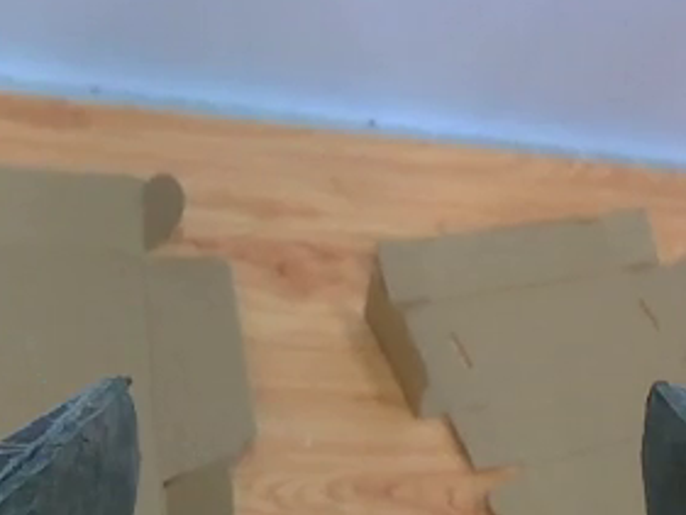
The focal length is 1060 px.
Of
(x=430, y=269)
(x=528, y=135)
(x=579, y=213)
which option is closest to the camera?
(x=430, y=269)

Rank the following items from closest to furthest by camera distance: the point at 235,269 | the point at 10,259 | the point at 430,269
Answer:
1. the point at 10,259
2. the point at 235,269
3. the point at 430,269

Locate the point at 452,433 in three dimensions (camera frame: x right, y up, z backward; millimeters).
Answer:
(72, -115, -685)

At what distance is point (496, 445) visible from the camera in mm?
687

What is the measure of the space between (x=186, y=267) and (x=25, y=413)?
0.156 meters

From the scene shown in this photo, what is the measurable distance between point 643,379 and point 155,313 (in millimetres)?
349

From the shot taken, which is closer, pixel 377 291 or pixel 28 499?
pixel 28 499

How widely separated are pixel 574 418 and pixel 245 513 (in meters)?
0.247

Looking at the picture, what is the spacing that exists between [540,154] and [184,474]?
0.454 metres

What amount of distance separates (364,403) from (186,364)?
0.382ft

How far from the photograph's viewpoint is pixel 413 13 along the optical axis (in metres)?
0.820

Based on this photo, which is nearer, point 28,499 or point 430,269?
point 28,499

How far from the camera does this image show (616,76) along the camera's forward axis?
897mm

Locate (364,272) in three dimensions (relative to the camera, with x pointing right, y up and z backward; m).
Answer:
(0.017, -0.011, -0.763)

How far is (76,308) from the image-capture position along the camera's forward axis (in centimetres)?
66.5

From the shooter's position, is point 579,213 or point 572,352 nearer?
point 572,352

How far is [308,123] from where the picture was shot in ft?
2.839

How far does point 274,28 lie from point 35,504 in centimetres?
73.4

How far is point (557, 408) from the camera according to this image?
2.374 feet

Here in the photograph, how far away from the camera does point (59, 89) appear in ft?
2.665

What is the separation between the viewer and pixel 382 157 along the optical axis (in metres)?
0.853

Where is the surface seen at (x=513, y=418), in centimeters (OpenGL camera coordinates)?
(11.6, -10.9, -70.7)

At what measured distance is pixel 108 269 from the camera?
0.693 meters
